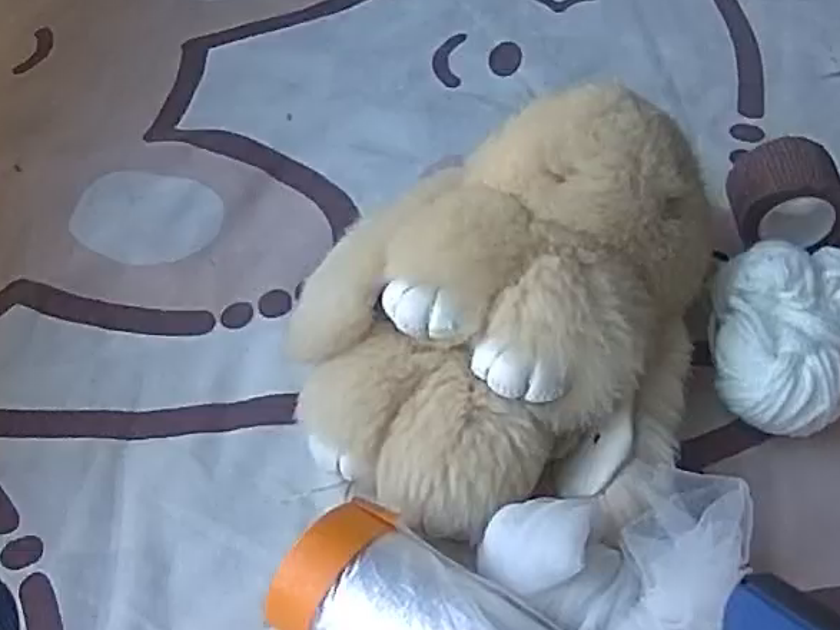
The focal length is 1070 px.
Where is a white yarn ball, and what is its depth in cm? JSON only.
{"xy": [796, 337], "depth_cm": 31.6}
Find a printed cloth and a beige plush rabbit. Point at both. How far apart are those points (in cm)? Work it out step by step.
Printed cloth: at (231, 36), depth ≈ 48.4 cm
Beige plush rabbit: at (510, 308), depth ≈ 29.7 cm
Gap in the image plane ≈ 16.8 cm
Depth gap = 48.4 - 29.7 = 18.7 cm
Straight-line distance = √(gap in the image plane² + depth gap²) = √(16.8² + 18.7²) = 25.1 cm
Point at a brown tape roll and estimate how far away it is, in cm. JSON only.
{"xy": [789, 189], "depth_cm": 35.1}
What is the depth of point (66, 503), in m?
0.345
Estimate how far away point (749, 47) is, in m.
0.458
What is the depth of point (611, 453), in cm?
30.8
